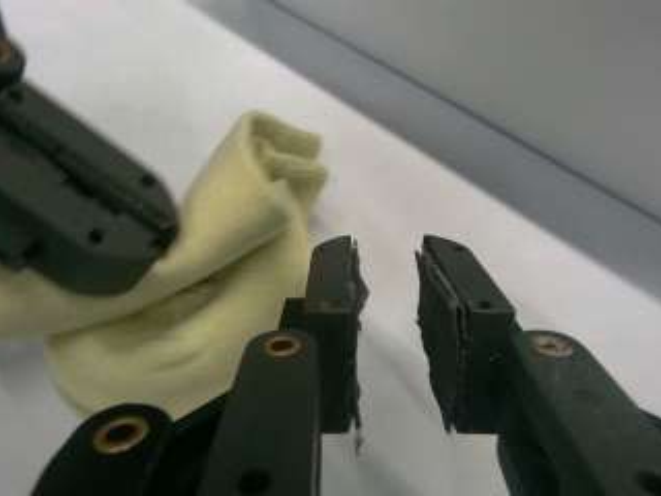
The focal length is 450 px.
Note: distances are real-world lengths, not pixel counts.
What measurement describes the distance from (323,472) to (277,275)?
0.053 metres

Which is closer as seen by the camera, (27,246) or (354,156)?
(27,246)

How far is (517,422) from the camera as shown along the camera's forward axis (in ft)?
0.211

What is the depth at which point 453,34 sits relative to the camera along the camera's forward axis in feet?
0.510

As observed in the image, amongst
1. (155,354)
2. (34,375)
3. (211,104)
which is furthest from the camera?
(211,104)

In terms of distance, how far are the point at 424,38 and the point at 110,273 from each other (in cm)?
14.0

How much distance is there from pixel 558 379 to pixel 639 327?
0.307 feet

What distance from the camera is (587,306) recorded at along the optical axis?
13.3 cm

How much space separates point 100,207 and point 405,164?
0.358ft

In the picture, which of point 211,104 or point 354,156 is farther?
point 211,104

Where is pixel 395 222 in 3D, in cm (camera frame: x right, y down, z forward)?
(2.3, -0.9, 15.4)

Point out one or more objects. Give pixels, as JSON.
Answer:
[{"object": "sock", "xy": [211, 280]}]

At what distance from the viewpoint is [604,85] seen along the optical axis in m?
0.127

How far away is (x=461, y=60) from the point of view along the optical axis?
16.1 centimetres

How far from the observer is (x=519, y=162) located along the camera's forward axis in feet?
0.540

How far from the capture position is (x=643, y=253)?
0.141m

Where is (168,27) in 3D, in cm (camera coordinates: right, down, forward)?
(-8.0, -10.9, 22.5)

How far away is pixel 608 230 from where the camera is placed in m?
0.146
